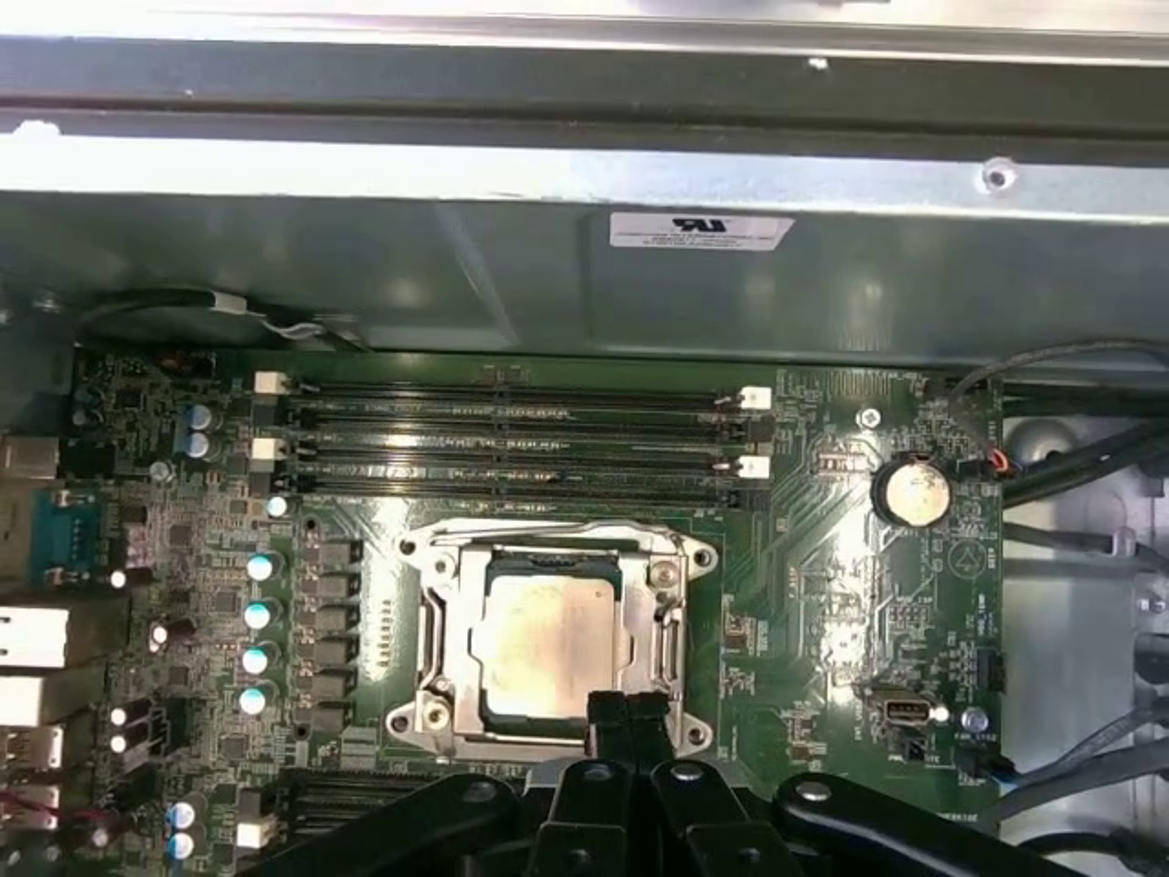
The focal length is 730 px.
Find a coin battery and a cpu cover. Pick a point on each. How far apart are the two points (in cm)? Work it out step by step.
Coin battery: at (910, 488), depth: about 22.6 cm
Cpu cover: at (547, 543), depth: about 22.9 cm
Gap in the image plane: about 11.5 cm
Depth gap = 22.9 - 22.6 = 0.3 cm
Straight-line distance = sqrt(gap in the image plane^2 + depth gap^2) = sqrt(11.5^2 + 0.3^2) = 11.5 cm
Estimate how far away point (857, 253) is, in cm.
13.3
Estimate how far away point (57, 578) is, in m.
0.23
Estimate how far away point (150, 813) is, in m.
0.23
